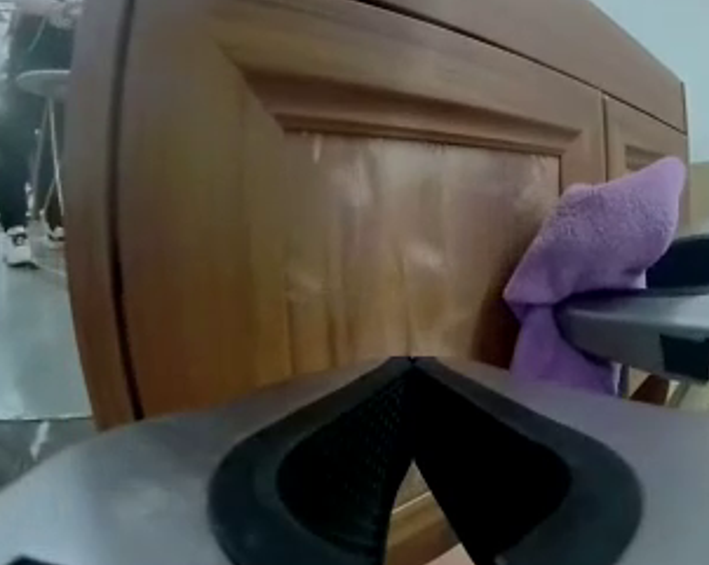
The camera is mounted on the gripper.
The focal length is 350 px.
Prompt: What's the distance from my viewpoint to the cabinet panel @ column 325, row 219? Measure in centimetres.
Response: 12.7 centimeters

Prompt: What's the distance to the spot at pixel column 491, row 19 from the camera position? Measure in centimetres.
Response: 13.1 centimeters

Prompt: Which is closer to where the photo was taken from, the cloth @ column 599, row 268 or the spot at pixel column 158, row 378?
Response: the spot at pixel column 158, row 378

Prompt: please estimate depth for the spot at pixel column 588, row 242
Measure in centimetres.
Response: 13.6 centimeters

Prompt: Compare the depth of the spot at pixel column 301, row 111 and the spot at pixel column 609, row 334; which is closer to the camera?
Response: the spot at pixel column 301, row 111

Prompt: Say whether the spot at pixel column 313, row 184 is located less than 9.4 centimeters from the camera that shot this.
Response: no

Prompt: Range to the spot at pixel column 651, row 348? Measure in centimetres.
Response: 11.9 centimeters

